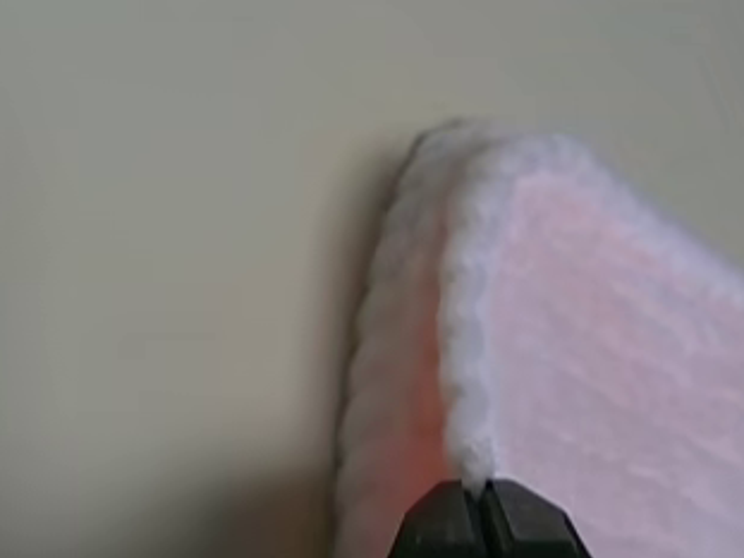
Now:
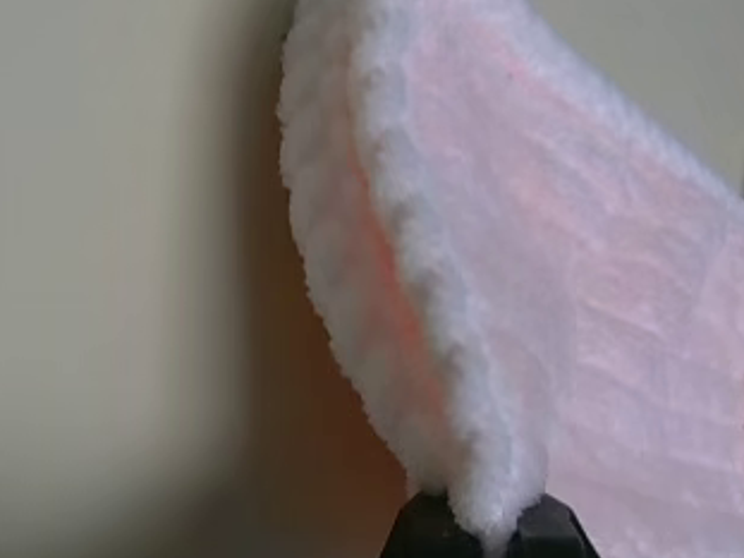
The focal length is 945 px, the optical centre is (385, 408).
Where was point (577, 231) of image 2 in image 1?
[656, 364]
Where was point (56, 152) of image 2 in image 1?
[211, 310]
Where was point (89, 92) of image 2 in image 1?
[238, 260]
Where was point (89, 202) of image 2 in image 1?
[236, 350]
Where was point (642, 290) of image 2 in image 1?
[719, 417]
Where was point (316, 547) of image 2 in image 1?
out of view
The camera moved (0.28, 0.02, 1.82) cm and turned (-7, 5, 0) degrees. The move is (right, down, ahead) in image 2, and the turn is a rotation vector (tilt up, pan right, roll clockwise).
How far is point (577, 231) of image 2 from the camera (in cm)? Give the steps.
In image 1: (656, 364)
Lens distortion: small
With the camera's turn undone = (656, 364) rotated by (7, -5, 0) degrees = (572, 249)
Disparity in y = 249 - 231 = 18 px
Pixels from centre = 249 - 408 = -159 px
Depth = (focal length * move down - pixels from centre * move ahead) / disparity = (945 * 0.02 - (-159) * 1.82) / 18 = (18.9 - (-289.38)) / 18 = 308.28 / 18 = 17.1 cm
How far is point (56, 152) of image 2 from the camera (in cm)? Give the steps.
In image 1: (211, 310)
Lens distortion: small
With the camera's turn undone = (211, 310) rotated by (7, -5, 0) degrees = (119, 188)
Disparity in x = 119 - 56 = 63 px
Pixels from centre = 119 - 385 = -266 px
Depth = (focal length * move right - pixels from centre * move ahead) / disparity = (945 * 0.28 - (-266) * 1.82) / 63 = (264.6 - (-484.12)) / 63 = 748.72 / 63 = 11.9 cm
